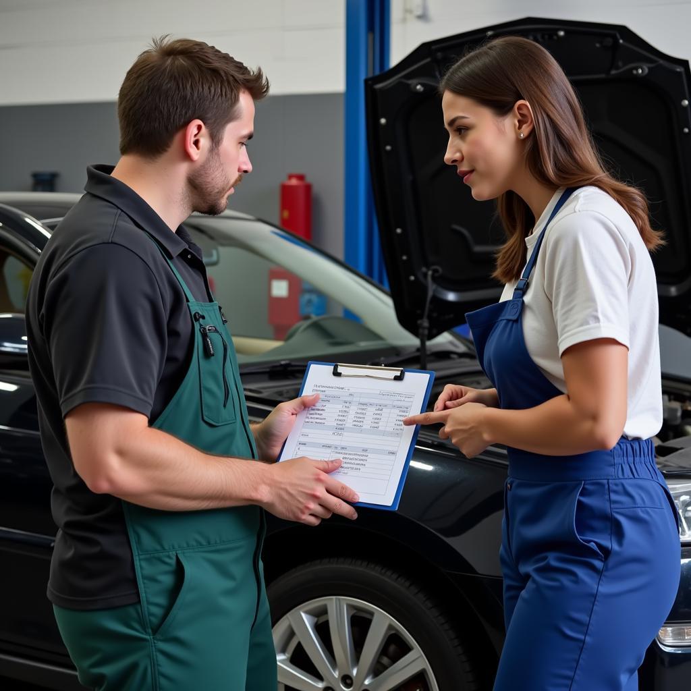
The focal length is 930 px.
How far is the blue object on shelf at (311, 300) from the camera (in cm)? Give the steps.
Edge pixels: (306, 282), (306, 319)
Actual span ≈ 12.9 cm
Span in the image = 319 - 282 = 37 px
Distance from the camera = focal length · actual span / span in the image = 930 · 12.9 / 37 = 324.2 cm
